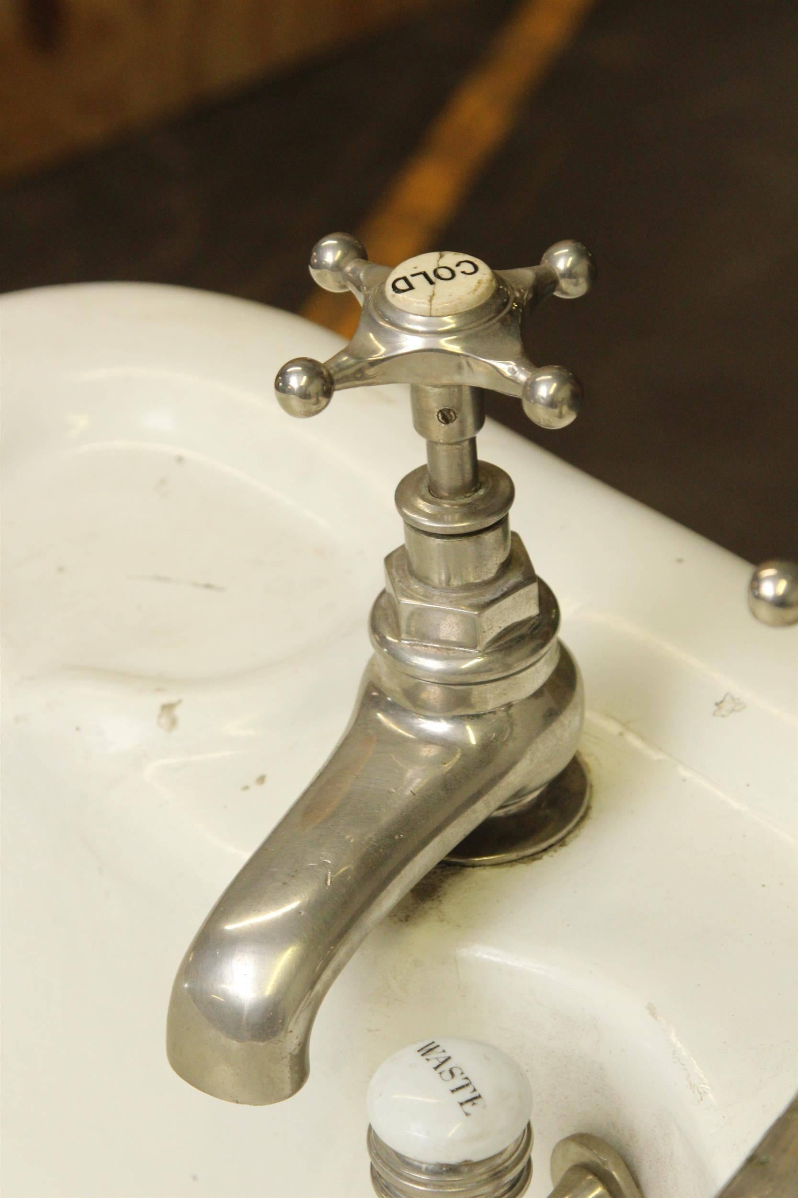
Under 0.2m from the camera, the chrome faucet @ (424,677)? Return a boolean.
false

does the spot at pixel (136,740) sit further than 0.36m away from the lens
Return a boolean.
true

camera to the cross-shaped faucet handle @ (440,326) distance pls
0.440m

